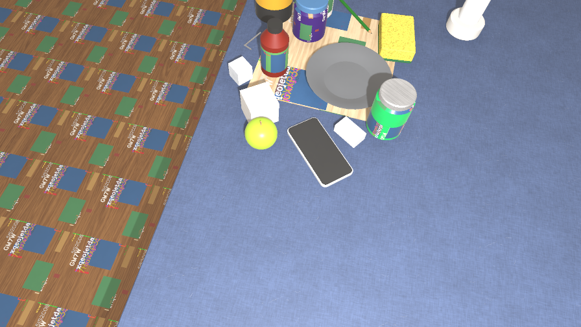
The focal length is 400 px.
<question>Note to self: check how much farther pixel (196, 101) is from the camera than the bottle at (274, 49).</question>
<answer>Just about 111.5 cm.</answer>
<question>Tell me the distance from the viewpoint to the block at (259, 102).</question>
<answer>Approximately 75.9 cm.</answer>
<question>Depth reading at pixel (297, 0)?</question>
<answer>Somewhere near 84.1 cm.</answer>
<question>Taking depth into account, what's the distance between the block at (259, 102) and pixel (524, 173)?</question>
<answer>I get 53.0 cm.</answer>
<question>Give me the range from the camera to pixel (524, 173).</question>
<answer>Depth: 77.9 cm.</answer>
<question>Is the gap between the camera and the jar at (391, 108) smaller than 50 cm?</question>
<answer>no</answer>
